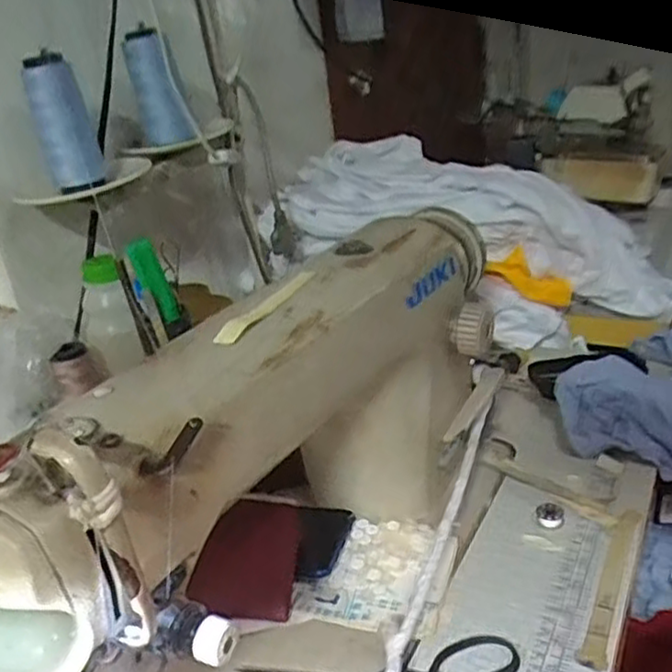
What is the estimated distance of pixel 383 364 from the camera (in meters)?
0.473

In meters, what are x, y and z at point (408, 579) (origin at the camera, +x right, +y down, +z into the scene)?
(0.051, 0.174, 0.503)

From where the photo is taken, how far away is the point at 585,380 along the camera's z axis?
0.683 metres

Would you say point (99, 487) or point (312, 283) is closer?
point (99, 487)

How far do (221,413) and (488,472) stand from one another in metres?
0.340

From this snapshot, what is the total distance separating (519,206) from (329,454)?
0.429 metres

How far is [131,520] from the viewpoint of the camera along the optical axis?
0.294 metres

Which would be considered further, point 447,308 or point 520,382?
point 520,382

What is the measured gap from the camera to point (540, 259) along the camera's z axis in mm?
844

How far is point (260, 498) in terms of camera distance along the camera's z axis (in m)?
0.534

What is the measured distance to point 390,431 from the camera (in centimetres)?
52.5

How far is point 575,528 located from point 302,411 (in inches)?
10.49

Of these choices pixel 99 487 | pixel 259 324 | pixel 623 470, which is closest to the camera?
pixel 99 487

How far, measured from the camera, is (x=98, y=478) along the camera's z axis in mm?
251

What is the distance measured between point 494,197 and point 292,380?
1.692 feet

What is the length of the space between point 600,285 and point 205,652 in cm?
68.4

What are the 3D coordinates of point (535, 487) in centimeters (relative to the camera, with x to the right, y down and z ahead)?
(16.8, 12.8, 59.5)

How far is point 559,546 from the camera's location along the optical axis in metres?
0.520

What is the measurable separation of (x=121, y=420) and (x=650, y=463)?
47.1 centimetres

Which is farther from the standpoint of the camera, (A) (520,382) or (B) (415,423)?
(A) (520,382)

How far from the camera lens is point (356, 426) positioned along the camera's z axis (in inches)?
20.38

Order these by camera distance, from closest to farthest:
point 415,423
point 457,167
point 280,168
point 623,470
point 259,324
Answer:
point 259,324
point 415,423
point 623,470
point 457,167
point 280,168

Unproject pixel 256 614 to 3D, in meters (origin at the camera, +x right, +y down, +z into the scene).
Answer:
(-0.054, 0.190, 0.480)
